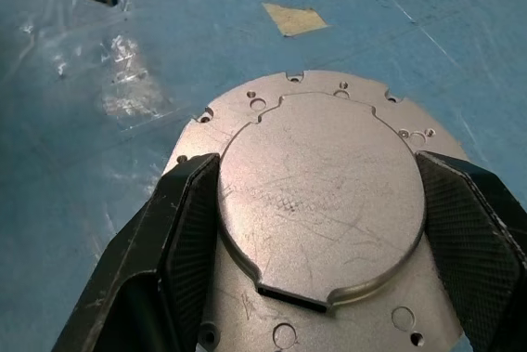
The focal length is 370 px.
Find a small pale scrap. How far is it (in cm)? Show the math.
Location: (293, 22)
Edge pixels: (272, 19), (327, 25)
Size in the image = sqrt((327 - 272)**2 + (25 - 19)**2) = 55 px
Actual size ~ 3.0 cm
Depth = focal length * actual size / size in the image = 370 * 3.0 / 55 = 20.2 cm
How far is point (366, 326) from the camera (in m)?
0.077
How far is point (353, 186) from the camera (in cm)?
9.2
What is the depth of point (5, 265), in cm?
12.3
